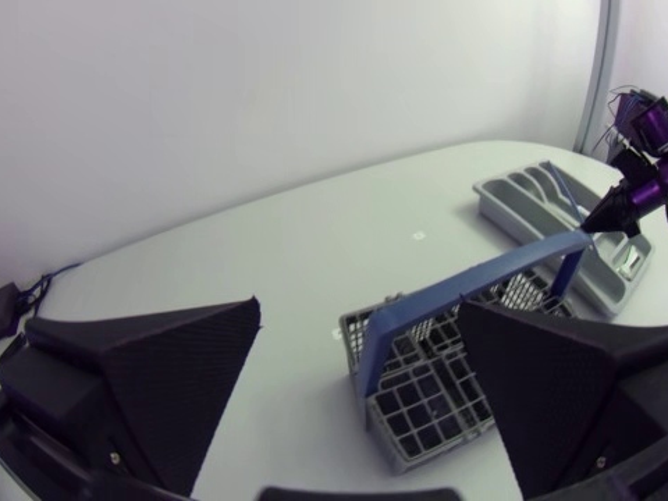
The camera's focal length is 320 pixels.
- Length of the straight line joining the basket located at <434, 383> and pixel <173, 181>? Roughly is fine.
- Roughly 0.58 m.
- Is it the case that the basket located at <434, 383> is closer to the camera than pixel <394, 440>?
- No.
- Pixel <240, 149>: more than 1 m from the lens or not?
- No.
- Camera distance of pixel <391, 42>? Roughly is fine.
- Roughly 0.57 m.
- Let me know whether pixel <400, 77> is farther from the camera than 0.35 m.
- Yes.
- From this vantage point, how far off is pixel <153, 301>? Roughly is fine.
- Roughly 0.47 m.
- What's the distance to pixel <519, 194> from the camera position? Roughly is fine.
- Roughly 0.53 m.
